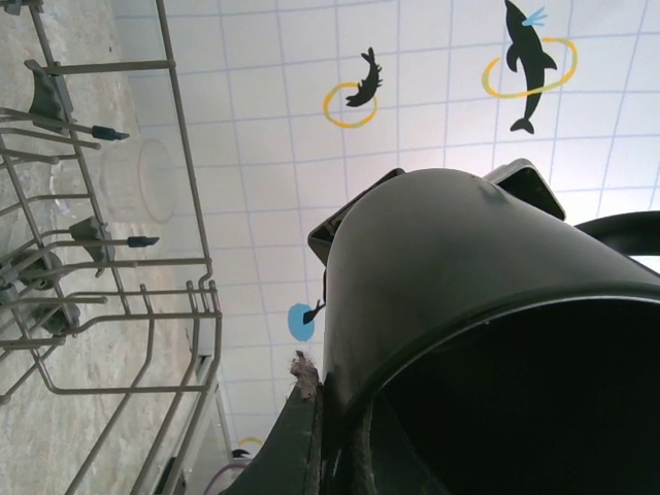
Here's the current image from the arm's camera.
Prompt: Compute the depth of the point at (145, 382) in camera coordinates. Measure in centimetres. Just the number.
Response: 52.8

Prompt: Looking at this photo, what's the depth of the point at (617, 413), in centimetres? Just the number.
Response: 11.4

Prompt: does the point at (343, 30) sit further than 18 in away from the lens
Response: yes

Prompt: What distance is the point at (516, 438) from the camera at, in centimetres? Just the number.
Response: 13.2

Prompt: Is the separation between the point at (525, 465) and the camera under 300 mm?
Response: yes

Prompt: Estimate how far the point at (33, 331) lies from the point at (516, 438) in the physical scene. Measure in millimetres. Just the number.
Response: 372

